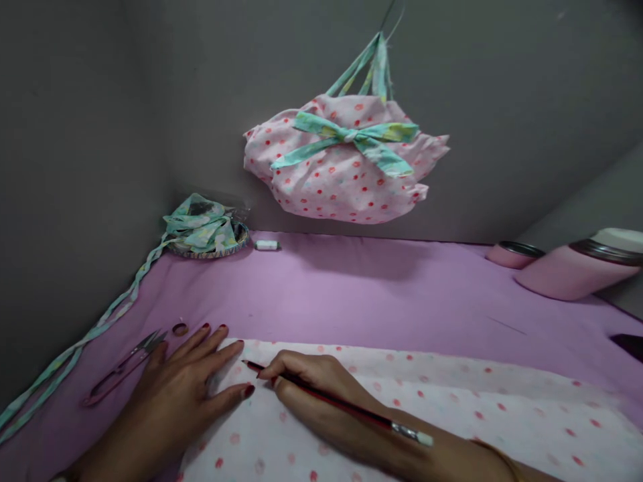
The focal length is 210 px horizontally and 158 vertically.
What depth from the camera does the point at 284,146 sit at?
0.952ft

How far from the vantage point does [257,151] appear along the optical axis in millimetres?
292

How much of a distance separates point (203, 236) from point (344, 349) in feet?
1.029

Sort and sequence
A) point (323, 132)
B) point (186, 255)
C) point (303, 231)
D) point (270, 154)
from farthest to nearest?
point (303, 231) → point (186, 255) → point (270, 154) → point (323, 132)

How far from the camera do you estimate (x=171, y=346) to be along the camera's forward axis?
0.708 feet

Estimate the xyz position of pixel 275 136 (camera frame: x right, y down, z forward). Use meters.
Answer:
(-0.062, -0.193, 0.284)

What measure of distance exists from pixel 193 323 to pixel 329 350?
0.592ft

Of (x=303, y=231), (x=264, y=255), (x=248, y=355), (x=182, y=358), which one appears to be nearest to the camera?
(x=182, y=358)

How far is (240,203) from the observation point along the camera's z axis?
43.6 centimetres

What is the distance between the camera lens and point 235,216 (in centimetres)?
43.6

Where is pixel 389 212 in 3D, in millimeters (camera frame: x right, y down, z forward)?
(91, -53, 342)

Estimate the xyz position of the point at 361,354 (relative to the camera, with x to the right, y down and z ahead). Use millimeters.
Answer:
(44, 178, 271)

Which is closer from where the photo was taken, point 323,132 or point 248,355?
point 248,355

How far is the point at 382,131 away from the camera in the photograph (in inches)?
10.25

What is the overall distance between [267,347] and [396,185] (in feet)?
1.041

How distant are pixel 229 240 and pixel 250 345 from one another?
0.830ft

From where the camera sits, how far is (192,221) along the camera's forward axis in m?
0.362

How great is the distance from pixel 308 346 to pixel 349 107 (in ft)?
1.244

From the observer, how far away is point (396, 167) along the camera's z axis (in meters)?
0.263

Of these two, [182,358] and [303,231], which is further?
[303,231]

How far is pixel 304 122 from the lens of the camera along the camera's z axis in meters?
0.253

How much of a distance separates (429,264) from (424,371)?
0.296 metres

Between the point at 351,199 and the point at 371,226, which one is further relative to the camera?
the point at 371,226
